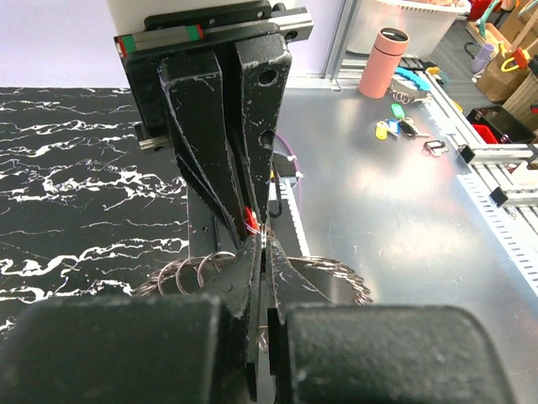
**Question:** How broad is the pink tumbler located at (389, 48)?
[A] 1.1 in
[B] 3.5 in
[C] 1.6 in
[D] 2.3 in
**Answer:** [D]

